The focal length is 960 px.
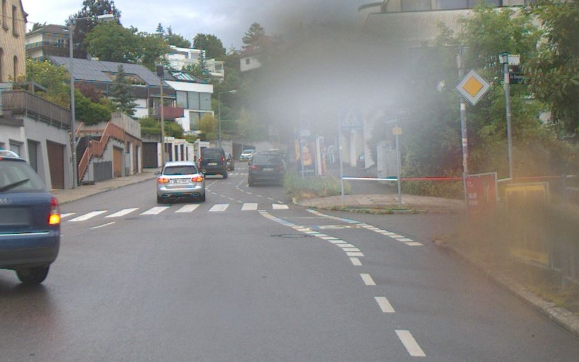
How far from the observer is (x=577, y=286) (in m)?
10.1

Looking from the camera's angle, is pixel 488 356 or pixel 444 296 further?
pixel 444 296

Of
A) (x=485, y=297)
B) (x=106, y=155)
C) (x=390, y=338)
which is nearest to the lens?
(x=390, y=338)

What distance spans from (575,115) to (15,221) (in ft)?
26.8

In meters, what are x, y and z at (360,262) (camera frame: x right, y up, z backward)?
(0.99, -1.09, -13.62)

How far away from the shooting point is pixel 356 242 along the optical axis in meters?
16.5

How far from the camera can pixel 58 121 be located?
158 ft

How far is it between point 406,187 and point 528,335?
28.1 metres

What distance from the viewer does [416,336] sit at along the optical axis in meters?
8.21

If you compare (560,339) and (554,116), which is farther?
(554,116)

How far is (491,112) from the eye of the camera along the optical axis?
35.6 m

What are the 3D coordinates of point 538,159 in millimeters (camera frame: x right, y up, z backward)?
(8953, 750, -35211)

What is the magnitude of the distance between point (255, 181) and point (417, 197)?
15433 millimetres

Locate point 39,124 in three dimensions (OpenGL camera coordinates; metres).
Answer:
(-11.86, 2.56, -45.01)

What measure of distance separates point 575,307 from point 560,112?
588 cm

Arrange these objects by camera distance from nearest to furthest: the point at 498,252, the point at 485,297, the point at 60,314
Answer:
the point at 60,314
the point at 485,297
the point at 498,252

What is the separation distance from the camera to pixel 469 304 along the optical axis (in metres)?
9.91

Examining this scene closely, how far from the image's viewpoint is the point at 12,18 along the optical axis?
57912 millimetres

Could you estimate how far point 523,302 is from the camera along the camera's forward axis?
1023 cm

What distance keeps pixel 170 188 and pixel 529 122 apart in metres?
12.9

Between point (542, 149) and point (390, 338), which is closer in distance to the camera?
point (390, 338)

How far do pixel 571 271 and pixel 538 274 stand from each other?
1.17m

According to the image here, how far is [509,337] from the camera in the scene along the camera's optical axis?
8236mm
